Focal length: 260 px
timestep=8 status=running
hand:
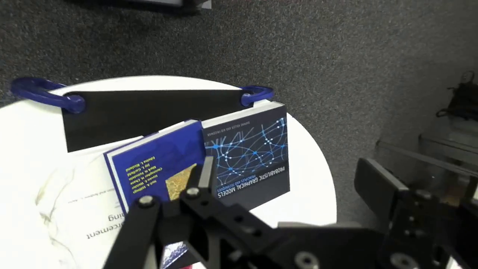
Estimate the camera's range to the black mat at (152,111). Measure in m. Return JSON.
{"result_m": 0.49}
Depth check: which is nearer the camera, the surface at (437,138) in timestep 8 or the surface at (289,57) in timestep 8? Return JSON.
{"result": "surface at (289,57) in timestep 8"}
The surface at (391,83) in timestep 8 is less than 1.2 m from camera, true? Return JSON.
{"result": false}
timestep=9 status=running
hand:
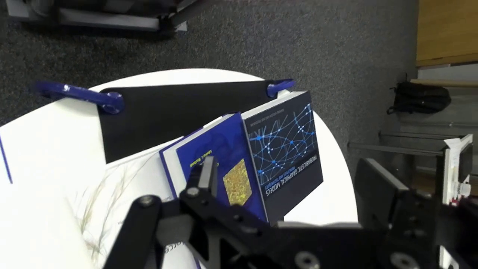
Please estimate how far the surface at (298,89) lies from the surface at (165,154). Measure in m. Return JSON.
{"result_m": 1.59}
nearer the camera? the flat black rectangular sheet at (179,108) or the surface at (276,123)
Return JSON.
{"result": "flat black rectangular sheet at (179,108)"}
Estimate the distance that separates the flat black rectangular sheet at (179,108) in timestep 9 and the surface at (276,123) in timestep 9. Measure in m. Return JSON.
{"result_m": 0.20}
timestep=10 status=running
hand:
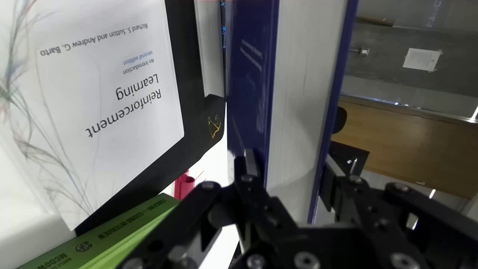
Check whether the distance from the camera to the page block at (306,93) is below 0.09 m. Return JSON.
{"result": false}
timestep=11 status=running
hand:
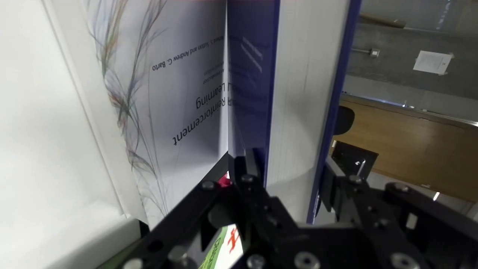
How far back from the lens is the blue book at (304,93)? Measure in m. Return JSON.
{"result_m": 0.13}
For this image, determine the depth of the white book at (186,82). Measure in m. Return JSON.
{"result_m": 0.24}
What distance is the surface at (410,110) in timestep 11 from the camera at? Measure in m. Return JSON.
{"result_m": 3.20}
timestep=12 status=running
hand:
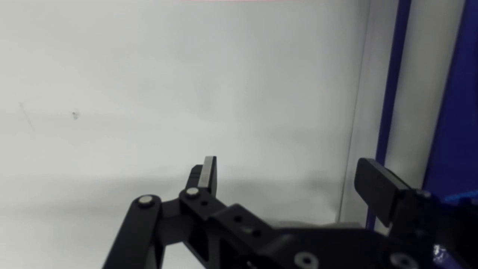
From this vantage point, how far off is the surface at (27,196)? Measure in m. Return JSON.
{"result_m": 0.17}
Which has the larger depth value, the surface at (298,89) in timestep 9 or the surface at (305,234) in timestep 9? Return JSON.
{"result": "surface at (298,89) in timestep 9"}
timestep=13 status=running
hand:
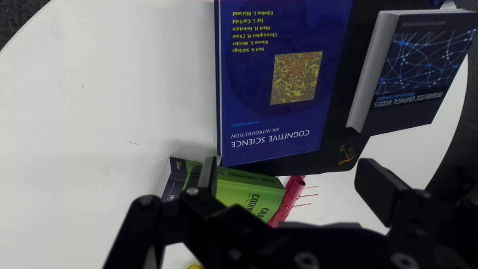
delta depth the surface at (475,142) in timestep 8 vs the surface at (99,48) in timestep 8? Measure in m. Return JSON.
{"result_m": 1.53}
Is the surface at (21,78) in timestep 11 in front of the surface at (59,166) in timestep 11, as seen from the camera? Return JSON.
{"result": true}
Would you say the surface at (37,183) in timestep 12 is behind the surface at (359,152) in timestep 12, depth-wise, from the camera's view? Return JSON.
{"result": false}
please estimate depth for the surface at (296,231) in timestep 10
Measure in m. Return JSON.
{"result_m": 0.08}
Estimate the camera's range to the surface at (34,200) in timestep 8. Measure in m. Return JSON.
{"result_m": 0.40}
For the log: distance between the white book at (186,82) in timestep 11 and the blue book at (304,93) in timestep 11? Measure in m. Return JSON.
{"result_m": 0.14}
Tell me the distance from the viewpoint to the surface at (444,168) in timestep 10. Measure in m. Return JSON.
{"result_m": 3.28}
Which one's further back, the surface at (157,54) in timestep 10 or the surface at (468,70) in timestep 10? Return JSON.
{"result": "surface at (468,70) in timestep 10"}
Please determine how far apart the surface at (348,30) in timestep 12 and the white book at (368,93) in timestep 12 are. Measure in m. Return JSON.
{"result_m": 0.05}
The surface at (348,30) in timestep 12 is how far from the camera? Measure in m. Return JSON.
{"result_m": 0.17}
